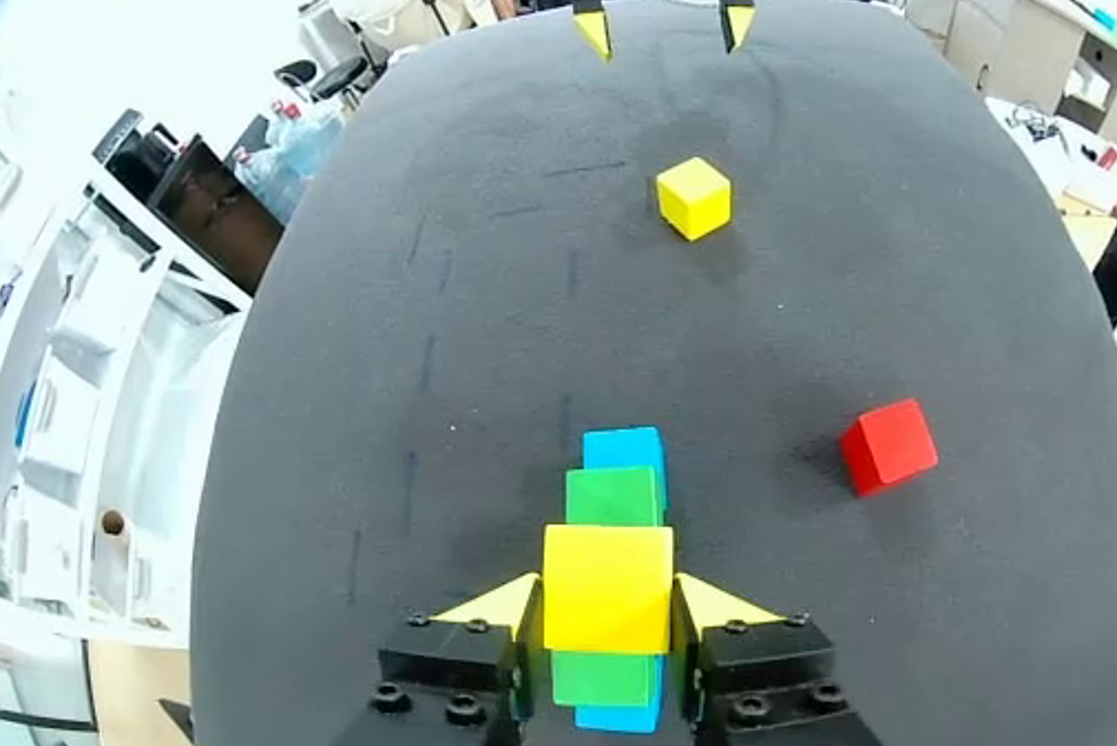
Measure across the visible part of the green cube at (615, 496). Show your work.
Actual span: about 2.9 cm
Edges: (567, 496), (658, 496)
Span in the image = 658 - 567 = 91 px
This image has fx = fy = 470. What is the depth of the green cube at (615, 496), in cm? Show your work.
Depth = focal length * actual span / span in the image = 470 * 2.9 / 91 = 15.0 cm
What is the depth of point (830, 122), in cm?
27.5
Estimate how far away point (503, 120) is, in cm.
33.8
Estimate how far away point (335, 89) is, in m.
1.434
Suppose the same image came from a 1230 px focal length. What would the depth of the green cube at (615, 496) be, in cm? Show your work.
Depth = focal length * actual span / span in the image = 1230 * 2.9 / 91 = 39.2 cm
